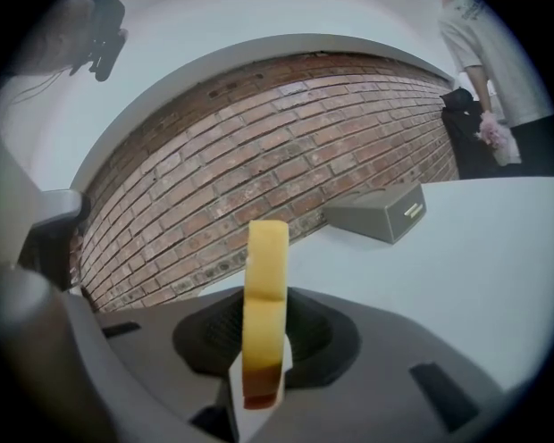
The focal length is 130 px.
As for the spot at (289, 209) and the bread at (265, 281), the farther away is the spot at (289, 209).
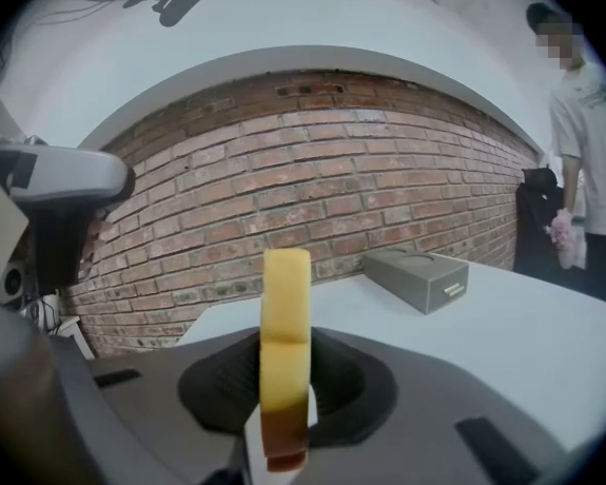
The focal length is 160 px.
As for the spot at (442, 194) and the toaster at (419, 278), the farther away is the spot at (442, 194).
